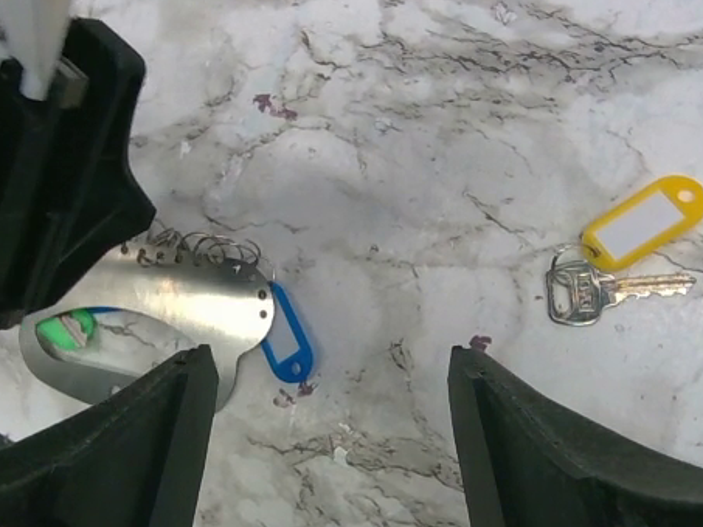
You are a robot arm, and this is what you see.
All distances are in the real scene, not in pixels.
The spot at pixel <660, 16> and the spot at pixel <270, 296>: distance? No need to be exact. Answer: Measured in 3D, the distance from the spot at pixel <660, 16> to the spot at pixel <270, 296> is 20 cm.
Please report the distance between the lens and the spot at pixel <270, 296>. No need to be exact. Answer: From the viewpoint of this photo, the spot at pixel <270, 296> is 28 cm away.
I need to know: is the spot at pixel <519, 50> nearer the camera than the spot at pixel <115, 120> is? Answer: No.
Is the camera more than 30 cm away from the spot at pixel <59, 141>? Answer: No.
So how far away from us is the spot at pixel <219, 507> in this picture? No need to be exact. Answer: From where the picture was taken, the spot at pixel <219, 507> is about 27 cm away.
